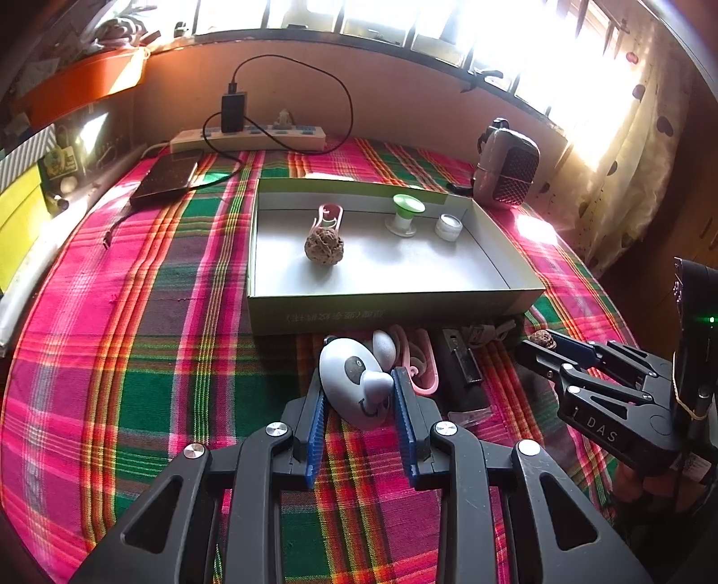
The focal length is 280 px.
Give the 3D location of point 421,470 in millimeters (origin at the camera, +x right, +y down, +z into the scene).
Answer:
(17, 46, 66)

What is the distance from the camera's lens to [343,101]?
431 millimetres

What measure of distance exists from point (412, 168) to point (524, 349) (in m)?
0.368

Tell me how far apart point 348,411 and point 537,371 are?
0.443 ft

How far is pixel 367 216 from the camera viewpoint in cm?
27.4

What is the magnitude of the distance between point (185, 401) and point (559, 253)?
1.681 ft

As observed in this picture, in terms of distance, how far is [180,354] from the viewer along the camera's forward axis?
14.2 centimetres

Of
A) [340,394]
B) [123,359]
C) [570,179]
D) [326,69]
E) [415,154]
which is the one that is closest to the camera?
[340,394]

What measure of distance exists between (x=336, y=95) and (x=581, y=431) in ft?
1.941

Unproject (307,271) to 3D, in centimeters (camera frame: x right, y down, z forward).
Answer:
(-3.9, -2.6, 20.6)

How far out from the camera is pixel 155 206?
223 millimetres

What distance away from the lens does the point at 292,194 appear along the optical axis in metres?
0.241

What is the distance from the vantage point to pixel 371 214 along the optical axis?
10.95 inches

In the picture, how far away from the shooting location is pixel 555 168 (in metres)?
0.593

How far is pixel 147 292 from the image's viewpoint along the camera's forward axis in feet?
0.530

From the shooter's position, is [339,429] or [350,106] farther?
[350,106]

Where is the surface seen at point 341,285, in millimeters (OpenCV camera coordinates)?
(-13, -15, 204)

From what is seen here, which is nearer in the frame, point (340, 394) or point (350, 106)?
point (340, 394)

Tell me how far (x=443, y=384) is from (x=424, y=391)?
1.7 centimetres

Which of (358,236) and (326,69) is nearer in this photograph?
(358,236)

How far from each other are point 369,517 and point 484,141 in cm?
50.2

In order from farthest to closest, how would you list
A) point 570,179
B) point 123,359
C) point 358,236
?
point 570,179, point 358,236, point 123,359

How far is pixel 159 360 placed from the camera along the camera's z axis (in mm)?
135
